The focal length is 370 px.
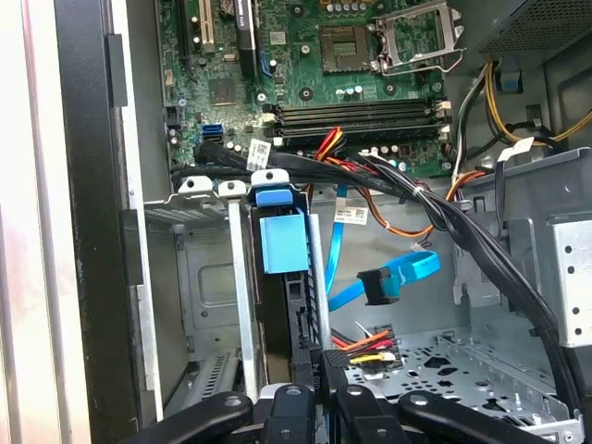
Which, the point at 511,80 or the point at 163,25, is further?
the point at 511,80

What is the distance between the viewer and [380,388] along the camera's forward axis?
25.4 centimetres

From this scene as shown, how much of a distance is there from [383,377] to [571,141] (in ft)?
0.86

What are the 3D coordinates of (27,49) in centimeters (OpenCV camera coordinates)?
(-23.4, -15.5, 31.9)

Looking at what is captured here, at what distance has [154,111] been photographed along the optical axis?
27.6cm

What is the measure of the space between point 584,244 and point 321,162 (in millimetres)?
148

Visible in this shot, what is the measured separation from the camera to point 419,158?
0.32 m

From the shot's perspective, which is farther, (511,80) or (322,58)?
(511,80)

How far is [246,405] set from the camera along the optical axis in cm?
10.1

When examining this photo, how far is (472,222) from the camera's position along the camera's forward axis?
24.4 cm

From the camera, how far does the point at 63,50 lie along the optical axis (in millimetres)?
148

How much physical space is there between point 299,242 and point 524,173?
0.17 meters

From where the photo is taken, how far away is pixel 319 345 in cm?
17.6

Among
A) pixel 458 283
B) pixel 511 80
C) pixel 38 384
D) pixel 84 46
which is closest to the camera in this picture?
pixel 84 46

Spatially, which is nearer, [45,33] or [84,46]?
[84,46]

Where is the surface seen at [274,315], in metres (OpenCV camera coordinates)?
(-0.009, 0.042, 0.173)

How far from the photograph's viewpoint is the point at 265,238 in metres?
0.17

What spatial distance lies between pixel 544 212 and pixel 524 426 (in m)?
0.12

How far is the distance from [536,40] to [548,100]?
0.08m

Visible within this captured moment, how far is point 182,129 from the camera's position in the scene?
0.31m

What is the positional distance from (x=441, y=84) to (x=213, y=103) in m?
0.20

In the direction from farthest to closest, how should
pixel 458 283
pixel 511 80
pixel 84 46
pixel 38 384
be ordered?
1. pixel 511 80
2. pixel 38 384
3. pixel 458 283
4. pixel 84 46

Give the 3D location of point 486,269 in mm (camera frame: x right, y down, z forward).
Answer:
(114, 26, 216)
